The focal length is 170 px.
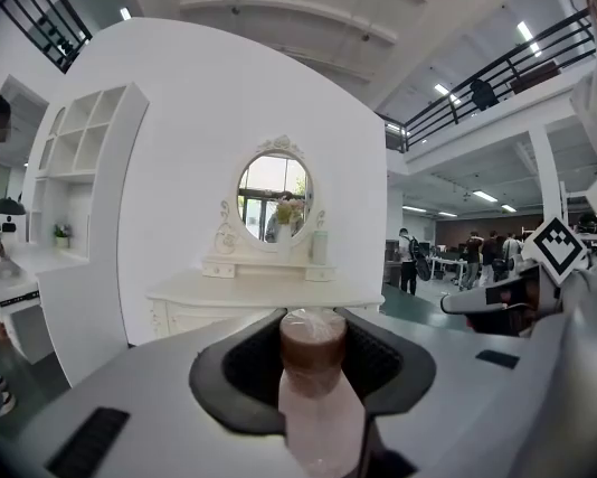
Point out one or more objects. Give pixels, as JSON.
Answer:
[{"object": "small pale pink bottle", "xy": [319, 400]}, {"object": "oval mirror", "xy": [274, 191]}]

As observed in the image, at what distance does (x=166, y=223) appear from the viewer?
88.2 centimetres

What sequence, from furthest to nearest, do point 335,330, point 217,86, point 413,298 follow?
point 413,298 > point 217,86 > point 335,330

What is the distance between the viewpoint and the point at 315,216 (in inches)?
40.33

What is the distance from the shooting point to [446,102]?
1942 mm

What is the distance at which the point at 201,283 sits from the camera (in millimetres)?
722

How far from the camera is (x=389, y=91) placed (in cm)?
312.5

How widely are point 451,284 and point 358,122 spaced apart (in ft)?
19.581

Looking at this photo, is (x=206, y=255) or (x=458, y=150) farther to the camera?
(x=458, y=150)

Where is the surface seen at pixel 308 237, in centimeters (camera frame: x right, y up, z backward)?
(5.7, 0.6, -101.9)

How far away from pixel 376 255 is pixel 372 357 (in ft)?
3.962

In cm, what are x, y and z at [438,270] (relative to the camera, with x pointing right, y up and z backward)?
(524.9, -127.8, -513.7)

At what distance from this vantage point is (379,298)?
69.4 cm

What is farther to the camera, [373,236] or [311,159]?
[373,236]

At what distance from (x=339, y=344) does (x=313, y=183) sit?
3.327 feet

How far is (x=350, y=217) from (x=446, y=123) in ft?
10.047

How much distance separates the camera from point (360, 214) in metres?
1.106

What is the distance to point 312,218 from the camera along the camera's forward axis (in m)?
1.021
